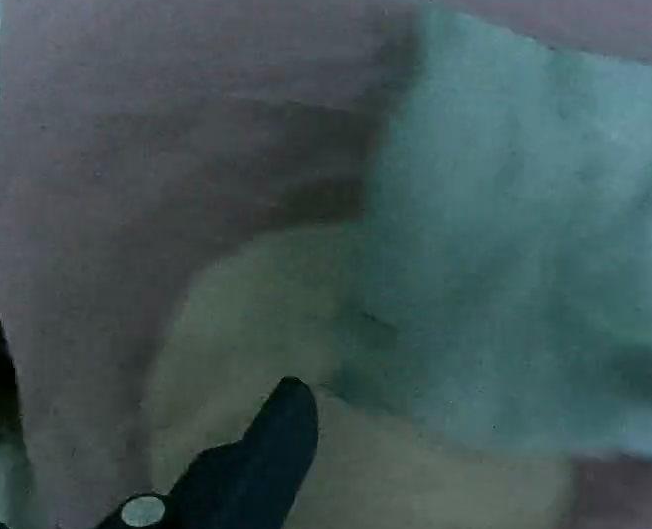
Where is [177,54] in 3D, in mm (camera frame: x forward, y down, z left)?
(217, -76, 59)

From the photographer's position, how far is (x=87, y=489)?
0.136 metres

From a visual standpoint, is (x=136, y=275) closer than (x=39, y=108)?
Yes

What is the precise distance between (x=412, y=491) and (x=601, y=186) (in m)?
0.086

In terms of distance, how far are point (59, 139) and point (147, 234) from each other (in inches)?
2.48

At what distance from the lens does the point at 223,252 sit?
164 mm

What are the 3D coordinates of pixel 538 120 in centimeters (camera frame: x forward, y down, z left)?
(15.0, -3.8, -5.4)

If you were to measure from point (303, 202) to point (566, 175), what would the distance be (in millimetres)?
71

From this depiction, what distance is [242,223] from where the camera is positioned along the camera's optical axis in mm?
169

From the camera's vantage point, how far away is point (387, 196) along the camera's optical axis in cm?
13.7

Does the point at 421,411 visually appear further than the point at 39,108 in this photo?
No

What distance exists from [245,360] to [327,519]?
0.041 m

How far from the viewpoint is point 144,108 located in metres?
0.203

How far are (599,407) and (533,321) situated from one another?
24mm

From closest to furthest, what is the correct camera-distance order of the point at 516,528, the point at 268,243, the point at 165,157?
the point at 516,528
the point at 268,243
the point at 165,157

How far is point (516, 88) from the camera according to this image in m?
0.155

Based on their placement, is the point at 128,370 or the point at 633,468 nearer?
the point at 633,468

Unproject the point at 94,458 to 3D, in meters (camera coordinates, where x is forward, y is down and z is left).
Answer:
(0.140, 0.046, 0.059)

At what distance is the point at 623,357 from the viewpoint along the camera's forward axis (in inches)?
4.75

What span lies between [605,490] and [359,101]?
0.439 feet

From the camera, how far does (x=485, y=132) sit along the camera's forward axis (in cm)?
14.5

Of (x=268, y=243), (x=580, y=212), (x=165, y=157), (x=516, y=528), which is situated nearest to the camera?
(x=516, y=528)

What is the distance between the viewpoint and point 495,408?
0.121m
